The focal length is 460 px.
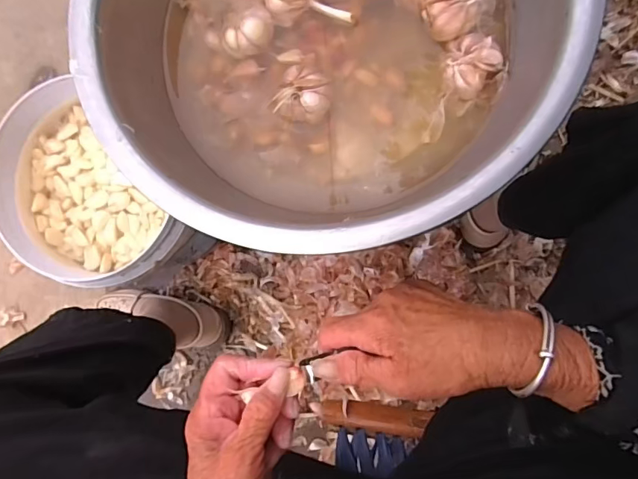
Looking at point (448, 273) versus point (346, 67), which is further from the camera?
point (448, 273)

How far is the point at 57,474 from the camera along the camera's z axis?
1.203 feet

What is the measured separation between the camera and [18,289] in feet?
2.87

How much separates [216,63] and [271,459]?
0.35 meters

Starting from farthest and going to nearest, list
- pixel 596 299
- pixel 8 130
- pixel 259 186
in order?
pixel 8 130, pixel 259 186, pixel 596 299

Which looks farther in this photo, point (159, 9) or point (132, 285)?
point (132, 285)

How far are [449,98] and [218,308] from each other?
1.836 ft

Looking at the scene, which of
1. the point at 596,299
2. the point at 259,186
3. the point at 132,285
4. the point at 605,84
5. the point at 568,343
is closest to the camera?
the point at 568,343

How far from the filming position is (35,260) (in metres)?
0.61

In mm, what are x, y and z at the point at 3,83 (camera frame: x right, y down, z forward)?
(-604, -298, 899)

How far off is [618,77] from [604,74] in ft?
0.07

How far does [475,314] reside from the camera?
0.29m

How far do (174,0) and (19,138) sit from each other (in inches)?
13.32

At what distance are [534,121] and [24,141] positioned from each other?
637 mm

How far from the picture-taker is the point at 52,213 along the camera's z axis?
64.5cm

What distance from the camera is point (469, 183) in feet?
0.99

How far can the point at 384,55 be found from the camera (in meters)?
0.43

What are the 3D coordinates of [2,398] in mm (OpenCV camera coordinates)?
(-266, 134, 390)

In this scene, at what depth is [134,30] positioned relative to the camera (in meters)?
0.41

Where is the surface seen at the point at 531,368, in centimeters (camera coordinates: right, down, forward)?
(12.6, 7.6, 26.5)

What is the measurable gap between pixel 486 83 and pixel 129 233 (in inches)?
18.66

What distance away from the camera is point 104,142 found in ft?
1.13

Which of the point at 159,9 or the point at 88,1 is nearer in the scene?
the point at 88,1
